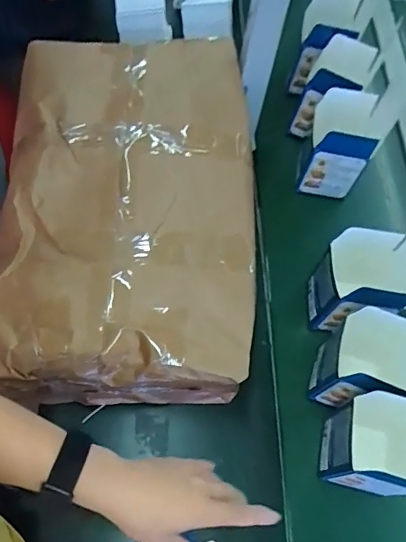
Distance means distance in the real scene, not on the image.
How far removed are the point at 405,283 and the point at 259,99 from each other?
35.6 centimetres

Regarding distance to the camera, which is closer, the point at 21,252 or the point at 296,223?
the point at 21,252

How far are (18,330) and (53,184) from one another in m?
0.216

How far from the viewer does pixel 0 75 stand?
1.084 metres

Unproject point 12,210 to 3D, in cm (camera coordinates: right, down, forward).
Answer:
(-26.3, -8.1, 61.4)

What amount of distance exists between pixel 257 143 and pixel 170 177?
8.87 inches

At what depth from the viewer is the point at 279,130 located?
80.0 cm

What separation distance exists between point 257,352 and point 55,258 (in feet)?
0.980

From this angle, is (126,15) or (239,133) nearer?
(239,133)

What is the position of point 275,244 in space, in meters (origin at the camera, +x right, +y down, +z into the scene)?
(0.128, -0.042, 0.879)

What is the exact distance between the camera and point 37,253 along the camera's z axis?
22.24 inches

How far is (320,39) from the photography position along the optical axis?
30.60 inches

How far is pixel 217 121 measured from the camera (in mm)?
686

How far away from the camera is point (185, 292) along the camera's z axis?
22.13 inches

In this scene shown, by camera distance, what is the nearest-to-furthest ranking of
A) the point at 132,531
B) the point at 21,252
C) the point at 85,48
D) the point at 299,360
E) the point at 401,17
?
the point at 132,531 < the point at 21,252 < the point at 299,360 < the point at 85,48 < the point at 401,17

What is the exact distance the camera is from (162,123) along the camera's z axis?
682 millimetres

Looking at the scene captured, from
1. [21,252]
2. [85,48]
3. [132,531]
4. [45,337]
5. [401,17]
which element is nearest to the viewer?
[132,531]

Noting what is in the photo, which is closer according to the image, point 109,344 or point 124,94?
point 109,344

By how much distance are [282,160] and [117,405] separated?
1.621 feet

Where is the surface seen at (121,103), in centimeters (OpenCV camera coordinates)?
(-12.3, -23.8, 69.0)

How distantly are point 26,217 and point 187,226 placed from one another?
0.213 meters

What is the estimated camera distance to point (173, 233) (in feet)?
1.972

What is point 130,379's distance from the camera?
1.685 ft
